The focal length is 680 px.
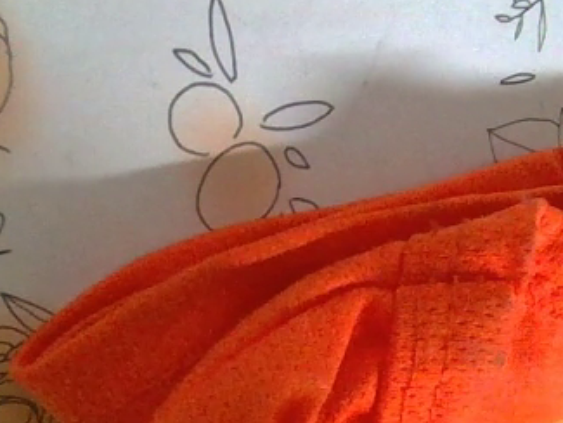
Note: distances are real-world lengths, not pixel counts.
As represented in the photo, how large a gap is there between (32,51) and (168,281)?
0.029 meters

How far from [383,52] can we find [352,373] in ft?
0.144

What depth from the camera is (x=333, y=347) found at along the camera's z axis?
0.082 m

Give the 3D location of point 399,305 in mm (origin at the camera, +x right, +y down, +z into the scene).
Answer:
(15, 12, 88)

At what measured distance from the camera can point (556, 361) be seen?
4.00 inches

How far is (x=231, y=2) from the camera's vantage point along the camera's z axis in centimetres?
8.3

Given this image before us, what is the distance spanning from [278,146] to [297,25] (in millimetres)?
15

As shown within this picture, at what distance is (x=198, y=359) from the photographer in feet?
0.255

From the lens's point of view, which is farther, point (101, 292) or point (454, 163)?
point (454, 163)

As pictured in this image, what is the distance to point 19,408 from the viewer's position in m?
0.075

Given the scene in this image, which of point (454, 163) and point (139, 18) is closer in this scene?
point (139, 18)

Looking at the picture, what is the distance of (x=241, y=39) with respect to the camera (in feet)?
0.276

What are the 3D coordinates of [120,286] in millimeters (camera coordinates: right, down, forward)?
(-19, 9, 79)

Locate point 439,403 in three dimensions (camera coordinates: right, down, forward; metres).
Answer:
(0.021, 0.026, 0.090)

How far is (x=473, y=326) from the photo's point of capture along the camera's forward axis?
89mm

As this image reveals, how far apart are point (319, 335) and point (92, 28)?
4.3 centimetres

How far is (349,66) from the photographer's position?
0.308 ft

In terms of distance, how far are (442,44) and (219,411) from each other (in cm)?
6.3

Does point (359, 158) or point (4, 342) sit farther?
point (359, 158)

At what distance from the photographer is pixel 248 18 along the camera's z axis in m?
0.084
